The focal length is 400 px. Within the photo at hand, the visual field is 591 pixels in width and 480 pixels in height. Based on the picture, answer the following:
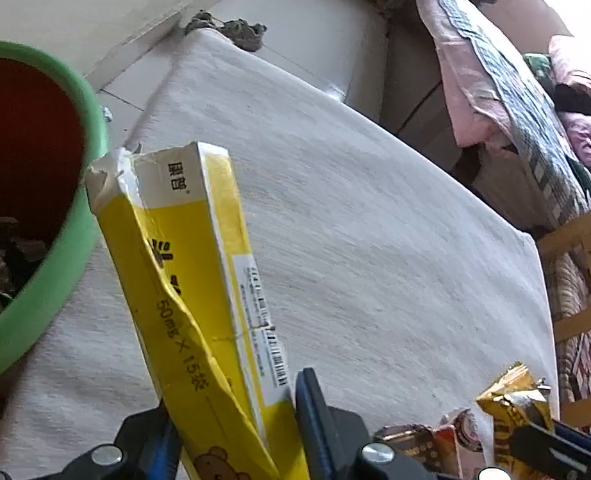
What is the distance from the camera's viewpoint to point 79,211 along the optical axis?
0.161 metres

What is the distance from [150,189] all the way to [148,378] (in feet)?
0.391

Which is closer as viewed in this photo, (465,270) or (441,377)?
(441,377)

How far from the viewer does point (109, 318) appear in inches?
7.21

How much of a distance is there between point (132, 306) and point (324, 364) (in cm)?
17.4

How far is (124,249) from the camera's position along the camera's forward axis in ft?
0.294

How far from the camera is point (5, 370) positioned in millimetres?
136

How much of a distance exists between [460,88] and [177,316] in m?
0.918

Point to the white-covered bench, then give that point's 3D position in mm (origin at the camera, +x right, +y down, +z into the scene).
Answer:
(375, 237), at (66, -3, 322)

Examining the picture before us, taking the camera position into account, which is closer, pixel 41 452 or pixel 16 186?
pixel 41 452

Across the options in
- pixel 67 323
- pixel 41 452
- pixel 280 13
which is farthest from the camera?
pixel 280 13

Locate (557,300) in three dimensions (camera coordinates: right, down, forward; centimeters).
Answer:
(51.7, 10.0, 64.2)

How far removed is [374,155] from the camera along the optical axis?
38.0 cm

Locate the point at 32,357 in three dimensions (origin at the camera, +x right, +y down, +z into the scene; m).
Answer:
(-0.125, 0.054, 0.152)

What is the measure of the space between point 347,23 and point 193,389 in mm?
2059

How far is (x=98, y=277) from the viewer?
0.190 metres

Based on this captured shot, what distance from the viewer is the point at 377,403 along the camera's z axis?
24.7cm

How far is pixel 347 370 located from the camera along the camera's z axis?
9.70 inches
